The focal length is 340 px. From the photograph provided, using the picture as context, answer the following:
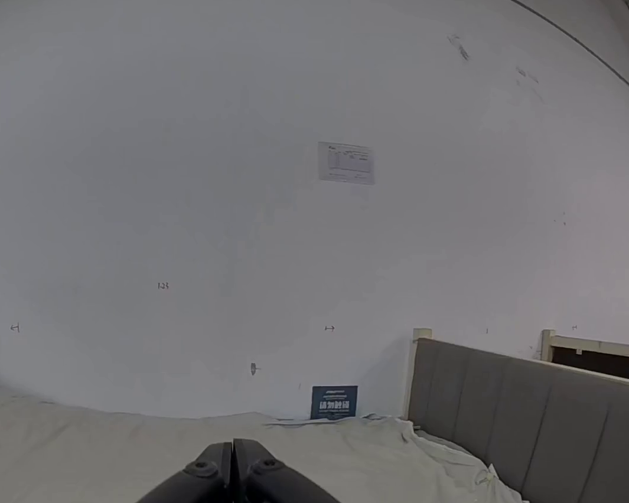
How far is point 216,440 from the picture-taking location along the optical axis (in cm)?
82.8

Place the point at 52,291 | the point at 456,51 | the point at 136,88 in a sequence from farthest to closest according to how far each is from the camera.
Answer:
the point at 456,51 > the point at 136,88 > the point at 52,291

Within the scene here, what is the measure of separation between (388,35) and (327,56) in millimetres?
404

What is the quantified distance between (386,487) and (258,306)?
74.2 cm

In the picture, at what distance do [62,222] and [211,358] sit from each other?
0.796m

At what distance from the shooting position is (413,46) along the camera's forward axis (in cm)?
151.1

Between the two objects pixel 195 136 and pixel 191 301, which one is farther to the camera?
pixel 195 136

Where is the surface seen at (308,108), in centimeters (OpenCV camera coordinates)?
(-0.4, -58.7, 132.4)

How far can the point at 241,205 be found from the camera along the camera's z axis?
3.964 feet

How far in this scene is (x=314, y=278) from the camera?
4.035 feet

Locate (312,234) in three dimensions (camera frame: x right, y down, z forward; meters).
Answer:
(-0.005, -0.063, 1.252)

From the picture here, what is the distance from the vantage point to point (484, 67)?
1.616m

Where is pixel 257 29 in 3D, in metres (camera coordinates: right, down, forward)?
(-0.203, -1.032, 1.341)

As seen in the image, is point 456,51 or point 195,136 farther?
point 456,51

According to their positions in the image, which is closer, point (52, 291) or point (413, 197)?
point (52, 291)

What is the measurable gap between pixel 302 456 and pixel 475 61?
6.695 ft

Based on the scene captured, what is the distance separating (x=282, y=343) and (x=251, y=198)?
1.782ft

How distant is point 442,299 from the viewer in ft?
4.394

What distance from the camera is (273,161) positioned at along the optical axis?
125.9cm

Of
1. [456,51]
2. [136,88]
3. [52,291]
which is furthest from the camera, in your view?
[456,51]

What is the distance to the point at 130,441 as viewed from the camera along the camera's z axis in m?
0.719

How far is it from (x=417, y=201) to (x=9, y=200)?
67.87 inches

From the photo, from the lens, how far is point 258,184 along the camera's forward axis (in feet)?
4.046
